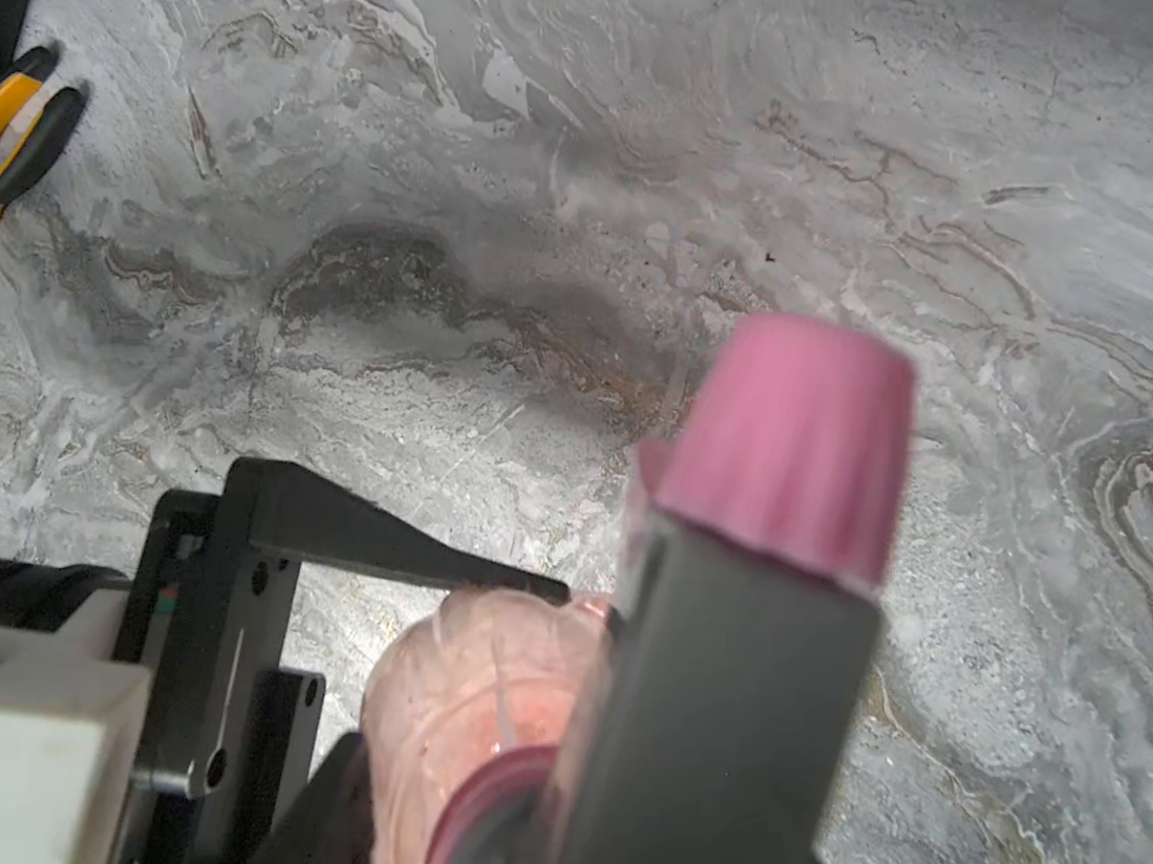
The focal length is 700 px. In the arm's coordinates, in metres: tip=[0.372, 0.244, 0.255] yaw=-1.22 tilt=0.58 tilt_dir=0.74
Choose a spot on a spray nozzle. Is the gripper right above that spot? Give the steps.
Spray nozzle: at (713, 716)
Where the gripper would land: (665, 530)
Error right in the image ≈ 0.023 m
Error up in the image ≈ 0.026 m (as if seen from straight overhead; perspective puts the point's pixel below the landing spot)
Image right, in the arm's axes = (cos(yaw), sin(yaw)) = (cos(-1.22), sin(-1.22)) = (0.344, -0.939)
Image up, in the arm's axes = (-sin(yaw), cos(yaw)) = (0.939, 0.344)
Move = error right * image right + error up * image up = 0.023 * (0.344, -0.939) + 0.026 * (0.939, 0.344) = (0.032, -0.013) m
Goal = tip + move = (0.372, 0.244) + (0.032, -0.013) = (0.404, 0.231) m
Distance to move = sqrt(0.032^2 + (-0.013)^2) = 0.035 m
Lined up (within 0.02 m)? 0.035 >= 0.02, so no
